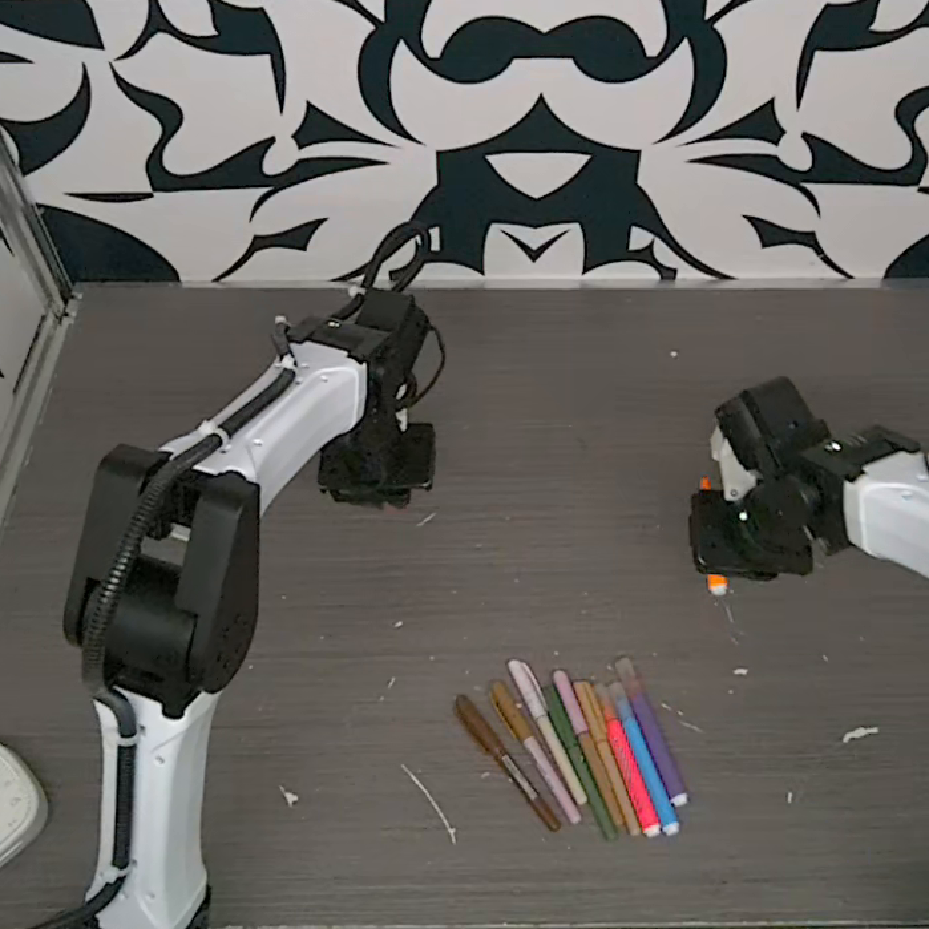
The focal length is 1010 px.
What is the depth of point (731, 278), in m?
1.27
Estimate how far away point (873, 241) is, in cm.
123.6
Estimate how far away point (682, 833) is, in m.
0.82
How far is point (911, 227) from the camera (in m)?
1.22
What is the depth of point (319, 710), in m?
0.90
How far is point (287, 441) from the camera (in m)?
0.64
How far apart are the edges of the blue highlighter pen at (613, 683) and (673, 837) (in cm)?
13.2
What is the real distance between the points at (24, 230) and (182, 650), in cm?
78.9
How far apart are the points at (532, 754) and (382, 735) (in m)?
0.14
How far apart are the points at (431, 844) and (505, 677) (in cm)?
15.3
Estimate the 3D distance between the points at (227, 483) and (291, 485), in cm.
8.7
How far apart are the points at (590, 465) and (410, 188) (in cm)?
38.5
